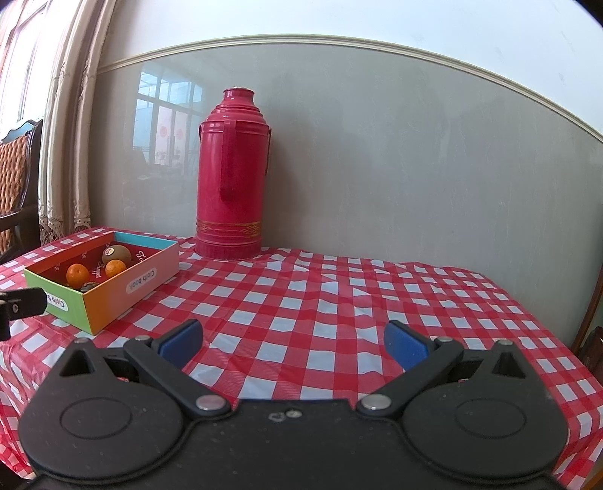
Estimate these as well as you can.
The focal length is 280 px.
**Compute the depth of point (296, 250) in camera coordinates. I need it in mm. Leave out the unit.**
680

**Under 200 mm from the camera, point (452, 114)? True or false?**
false

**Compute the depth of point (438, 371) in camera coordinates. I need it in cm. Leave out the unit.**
6.7

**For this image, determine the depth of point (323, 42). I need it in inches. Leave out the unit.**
22.0

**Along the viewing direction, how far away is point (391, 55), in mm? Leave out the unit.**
545

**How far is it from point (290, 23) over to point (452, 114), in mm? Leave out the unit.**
485

